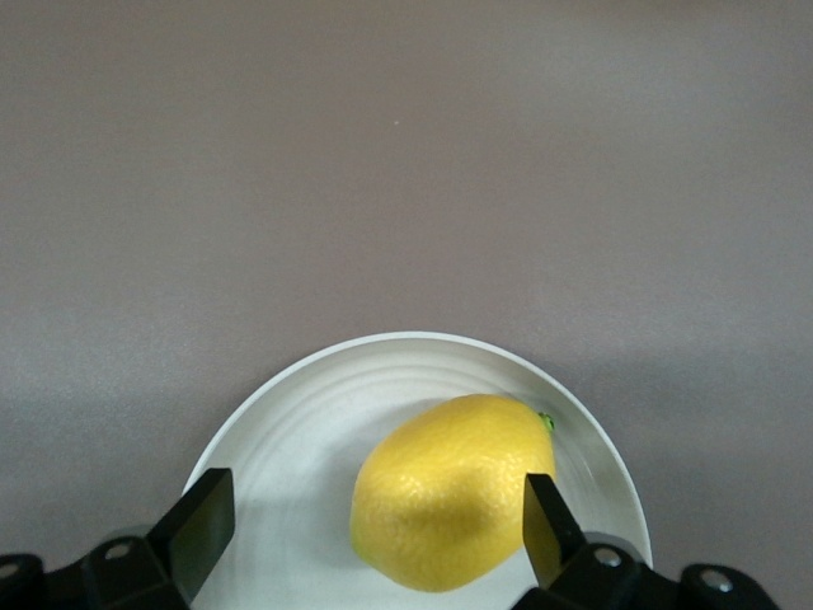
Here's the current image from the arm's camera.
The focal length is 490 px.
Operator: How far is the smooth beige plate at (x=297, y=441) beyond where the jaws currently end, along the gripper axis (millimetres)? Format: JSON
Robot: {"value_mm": 49}
